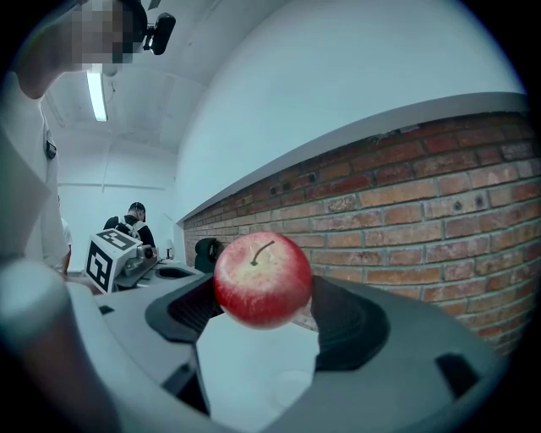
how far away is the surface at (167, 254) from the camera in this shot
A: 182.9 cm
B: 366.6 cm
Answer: A
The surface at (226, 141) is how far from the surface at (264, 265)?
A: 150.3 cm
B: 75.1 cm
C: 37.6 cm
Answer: B
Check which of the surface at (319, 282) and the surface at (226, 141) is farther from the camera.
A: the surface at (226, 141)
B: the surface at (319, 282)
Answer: A
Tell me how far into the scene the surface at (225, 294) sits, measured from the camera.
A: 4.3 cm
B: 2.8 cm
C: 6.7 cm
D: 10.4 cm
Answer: C
